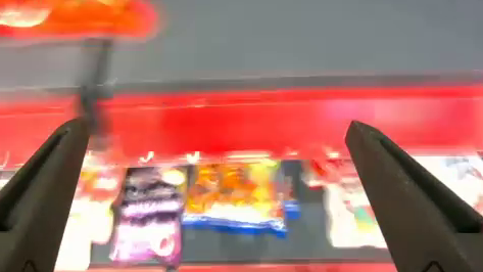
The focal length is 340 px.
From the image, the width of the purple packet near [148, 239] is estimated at 56 mm.
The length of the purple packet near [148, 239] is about 98 mm.
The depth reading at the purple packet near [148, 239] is 487 mm.
